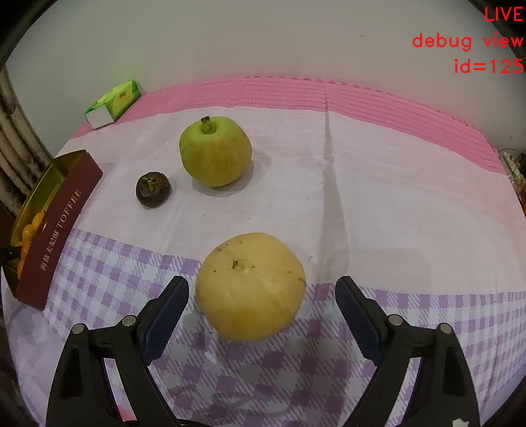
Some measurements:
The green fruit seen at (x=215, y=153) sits 149 millimeters from the camera.
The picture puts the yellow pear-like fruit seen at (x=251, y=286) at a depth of 94 millimeters.
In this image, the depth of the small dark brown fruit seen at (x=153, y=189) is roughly 175 millimeters.
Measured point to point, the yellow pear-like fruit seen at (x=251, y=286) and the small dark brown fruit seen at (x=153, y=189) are 143 millimeters apart.
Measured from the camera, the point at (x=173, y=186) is 197 millimeters away.
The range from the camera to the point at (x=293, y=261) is 111 millimeters.
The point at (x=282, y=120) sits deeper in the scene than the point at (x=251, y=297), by 155 millimeters.
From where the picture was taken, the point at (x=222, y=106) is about 284 millimeters away.
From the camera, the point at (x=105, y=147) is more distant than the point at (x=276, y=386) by 172 millimeters.
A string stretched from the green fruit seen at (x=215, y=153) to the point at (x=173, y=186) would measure 76 millimeters.
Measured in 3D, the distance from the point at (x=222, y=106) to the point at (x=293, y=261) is 284 millimeters.
